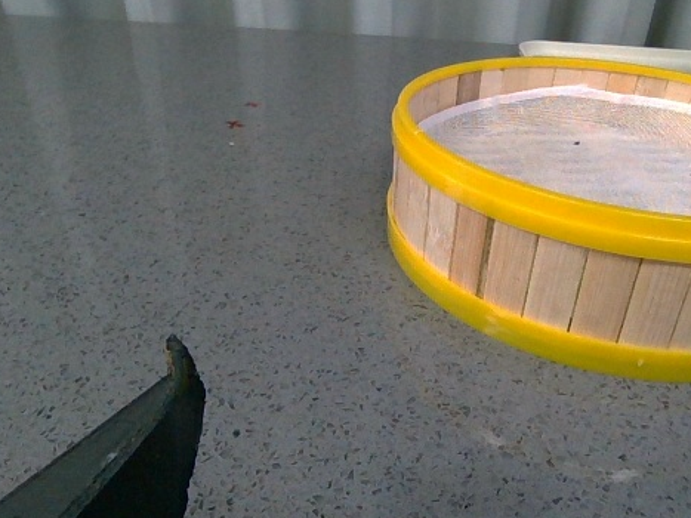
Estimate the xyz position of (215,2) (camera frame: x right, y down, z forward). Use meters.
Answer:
(-0.162, -0.321, 0.749)

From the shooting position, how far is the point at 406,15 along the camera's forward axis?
717mm

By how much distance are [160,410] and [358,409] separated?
12.4 cm

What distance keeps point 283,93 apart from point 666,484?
43.5 centimetres

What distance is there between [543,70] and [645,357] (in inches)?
8.64

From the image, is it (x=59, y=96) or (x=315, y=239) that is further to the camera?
(x=59, y=96)

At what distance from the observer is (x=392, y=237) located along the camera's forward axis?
0.28m

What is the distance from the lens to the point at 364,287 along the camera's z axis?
264 millimetres

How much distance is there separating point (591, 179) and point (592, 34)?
48.7 centimetres

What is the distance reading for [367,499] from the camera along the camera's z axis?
171 millimetres

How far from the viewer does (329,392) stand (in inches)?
8.21

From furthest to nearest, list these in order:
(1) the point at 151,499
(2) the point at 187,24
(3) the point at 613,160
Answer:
(2) the point at 187,24 > (3) the point at 613,160 > (1) the point at 151,499

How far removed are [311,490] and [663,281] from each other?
0.440 ft

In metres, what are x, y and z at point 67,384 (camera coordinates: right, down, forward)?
(-0.097, 0.044, 0.213)

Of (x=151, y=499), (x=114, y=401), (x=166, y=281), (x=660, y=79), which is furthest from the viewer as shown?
(x=660, y=79)

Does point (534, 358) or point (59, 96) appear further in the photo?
point (59, 96)

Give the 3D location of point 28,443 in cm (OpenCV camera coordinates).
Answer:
(-9.9, 5.8, 19.1)

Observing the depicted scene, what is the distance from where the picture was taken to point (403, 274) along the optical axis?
0.898 feet

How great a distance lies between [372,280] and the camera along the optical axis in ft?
0.89

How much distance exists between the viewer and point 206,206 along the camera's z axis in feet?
1.09

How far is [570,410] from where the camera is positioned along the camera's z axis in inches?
7.90

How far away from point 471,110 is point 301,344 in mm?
197

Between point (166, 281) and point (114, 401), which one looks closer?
point (114, 401)
